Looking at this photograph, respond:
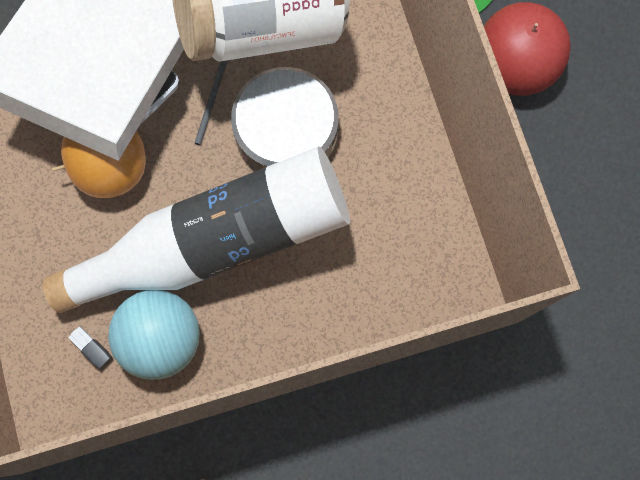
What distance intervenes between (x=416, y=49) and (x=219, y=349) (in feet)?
0.978

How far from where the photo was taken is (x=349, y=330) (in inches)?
26.97

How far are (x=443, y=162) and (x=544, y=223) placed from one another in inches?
7.34

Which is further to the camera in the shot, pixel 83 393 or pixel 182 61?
pixel 182 61

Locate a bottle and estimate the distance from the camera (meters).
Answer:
(212, 232), 0.612 meters

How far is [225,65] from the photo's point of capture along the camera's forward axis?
72.8cm

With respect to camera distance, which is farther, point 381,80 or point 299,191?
point 381,80

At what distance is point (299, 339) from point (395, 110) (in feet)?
0.673

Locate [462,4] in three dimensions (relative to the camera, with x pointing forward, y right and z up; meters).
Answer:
(0.575, 0.094, 0.155)

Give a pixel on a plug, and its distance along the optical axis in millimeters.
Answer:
(91, 348), 670 millimeters

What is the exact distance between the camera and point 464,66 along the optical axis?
61.2 cm

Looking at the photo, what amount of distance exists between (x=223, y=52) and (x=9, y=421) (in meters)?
0.320

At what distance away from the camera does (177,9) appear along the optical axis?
0.632 m

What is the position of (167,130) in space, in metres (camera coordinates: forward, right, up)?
(0.720, -0.126, 0.090)

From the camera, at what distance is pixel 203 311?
0.688 metres

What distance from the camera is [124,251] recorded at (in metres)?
0.633

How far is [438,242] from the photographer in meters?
0.700

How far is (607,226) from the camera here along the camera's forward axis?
0.706m
